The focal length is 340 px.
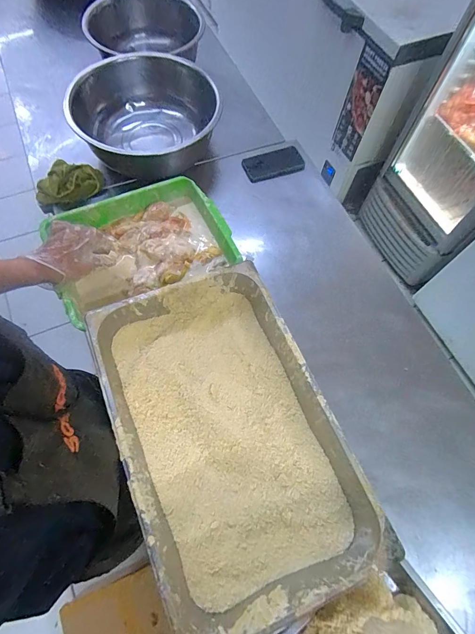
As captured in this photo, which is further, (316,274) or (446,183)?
(446,183)

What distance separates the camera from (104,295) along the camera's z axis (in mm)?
687

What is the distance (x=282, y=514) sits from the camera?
0.567m

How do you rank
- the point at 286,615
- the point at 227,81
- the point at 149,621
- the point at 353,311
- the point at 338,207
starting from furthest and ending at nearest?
1. the point at 227,81
2. the point at 149,621
3. the point at 338,207
4. the point at 353,311
5. the point at 286,615

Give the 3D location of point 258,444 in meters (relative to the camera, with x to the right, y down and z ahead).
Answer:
(0.037, 0.228, 0.595)

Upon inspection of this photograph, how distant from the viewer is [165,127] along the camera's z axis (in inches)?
38.35

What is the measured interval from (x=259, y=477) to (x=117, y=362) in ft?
1.082

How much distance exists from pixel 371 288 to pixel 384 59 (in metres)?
1.141

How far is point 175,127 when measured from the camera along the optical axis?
96.9 cm

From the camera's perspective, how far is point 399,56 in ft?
4.494

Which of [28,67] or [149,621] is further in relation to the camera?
[28,67]

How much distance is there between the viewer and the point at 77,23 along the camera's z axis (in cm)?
123.2

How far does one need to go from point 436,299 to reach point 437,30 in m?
1.023

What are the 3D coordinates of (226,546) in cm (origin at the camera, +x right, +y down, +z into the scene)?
(-1.9, 37.9, 54.4)

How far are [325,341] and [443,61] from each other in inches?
50.13

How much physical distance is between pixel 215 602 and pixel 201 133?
3.410 feet

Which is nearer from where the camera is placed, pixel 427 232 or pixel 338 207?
pixel 338 207

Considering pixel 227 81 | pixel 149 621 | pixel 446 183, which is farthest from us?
pixel 446 183

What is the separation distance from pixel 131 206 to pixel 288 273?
393 mm

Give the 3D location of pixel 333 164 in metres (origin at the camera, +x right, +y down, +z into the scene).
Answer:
(0.517, -0.818, 1.871)

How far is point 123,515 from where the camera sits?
518mm

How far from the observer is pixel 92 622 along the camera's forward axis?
98.2 centimetres

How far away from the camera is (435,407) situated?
686mm
